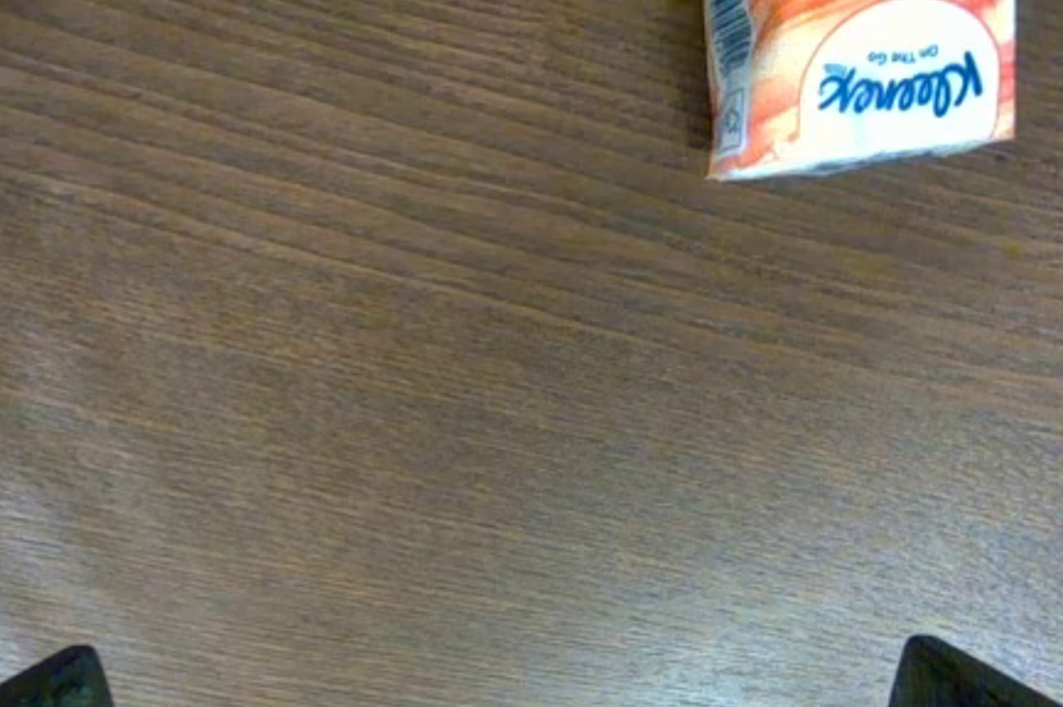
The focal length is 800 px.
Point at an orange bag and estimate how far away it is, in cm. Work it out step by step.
Pixel: (858, 45)
Edge pixels: (710, 69), (1012, 69)
Size in pixels = 1012 - 710 = 302 px
Real size ≈ 5.3 cm
Depth = focal length · real size / size in pixels = 800 · 5.3 / 302 = 14.0 cm
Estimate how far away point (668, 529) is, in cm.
19.7
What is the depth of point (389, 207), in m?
0.178
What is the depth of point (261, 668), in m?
0.204
